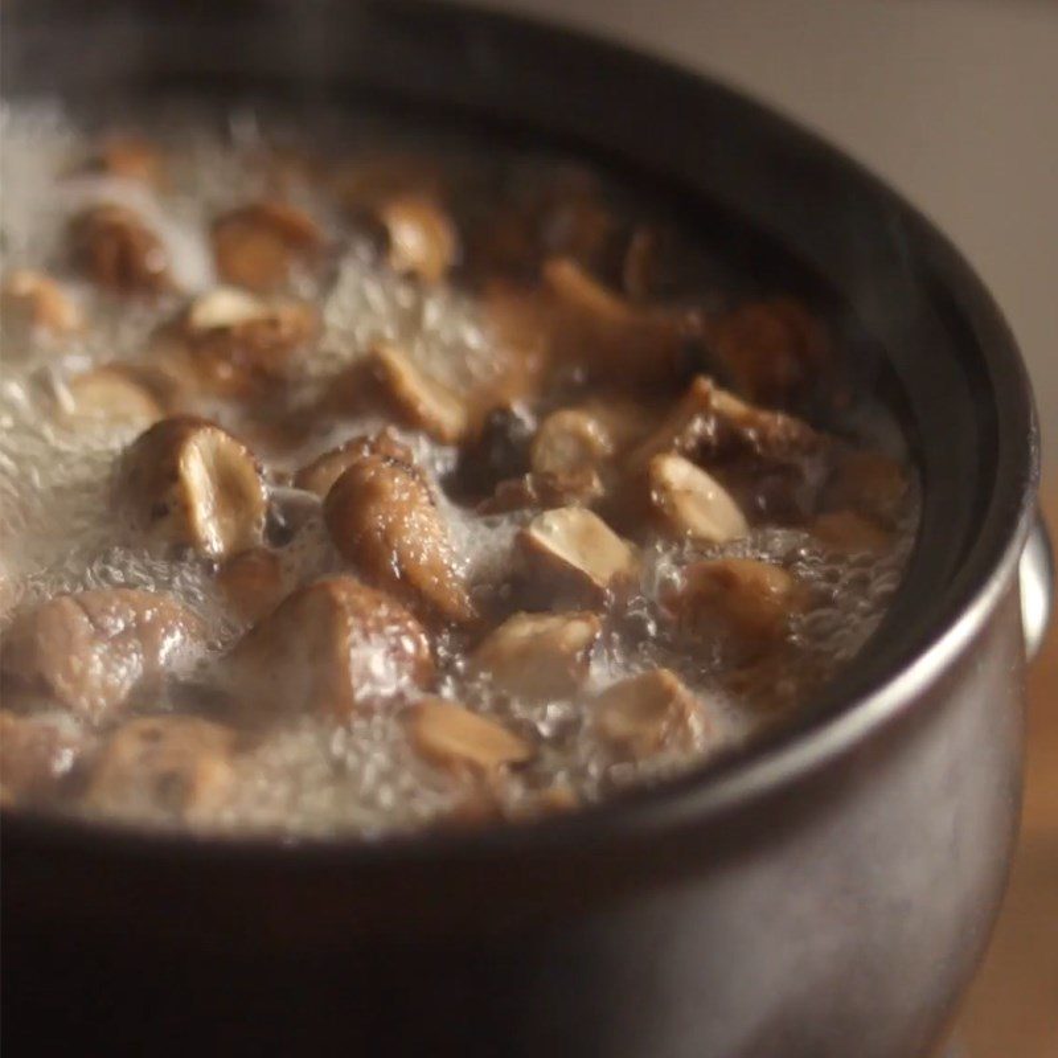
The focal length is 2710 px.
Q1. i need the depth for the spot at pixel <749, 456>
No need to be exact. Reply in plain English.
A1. Its depth is about 549 millimetres.

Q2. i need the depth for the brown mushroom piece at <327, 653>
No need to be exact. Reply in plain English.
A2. Its depth is about 464 millimetres.

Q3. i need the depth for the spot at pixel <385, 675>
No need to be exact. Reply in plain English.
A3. Its depth is about 469 millimetres.

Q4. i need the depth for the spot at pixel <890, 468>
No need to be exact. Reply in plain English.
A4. Its depth is about 541 millimetres.

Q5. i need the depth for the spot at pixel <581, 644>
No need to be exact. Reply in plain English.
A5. Its depth is about 484 millimetres.

